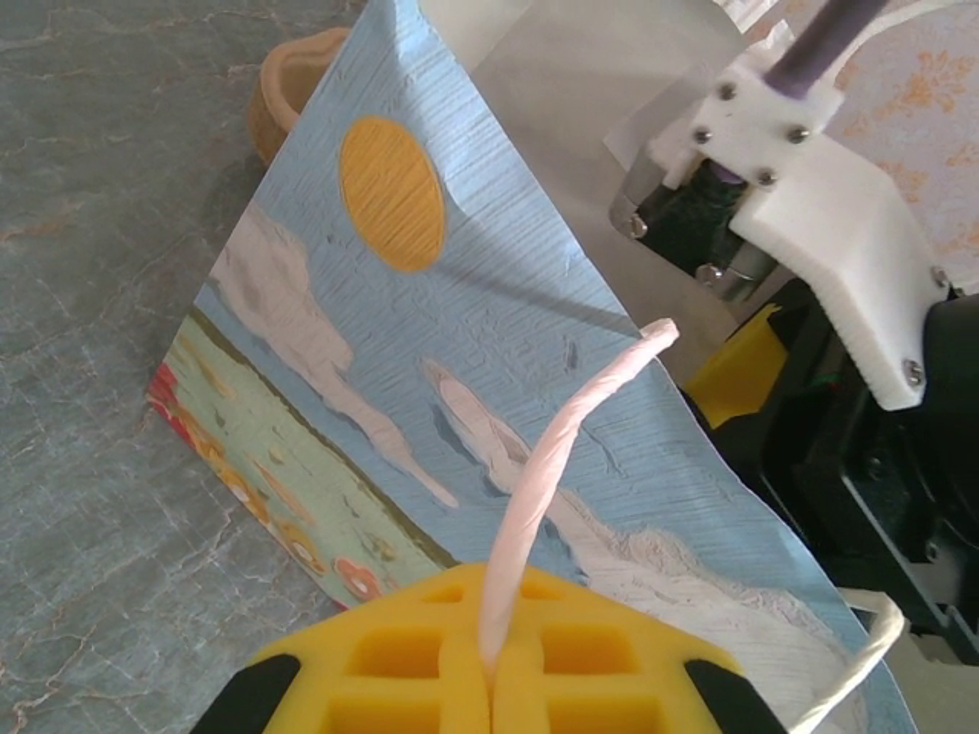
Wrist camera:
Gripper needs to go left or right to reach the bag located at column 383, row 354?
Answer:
left
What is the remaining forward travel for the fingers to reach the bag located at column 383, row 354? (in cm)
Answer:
6.6 centimetres
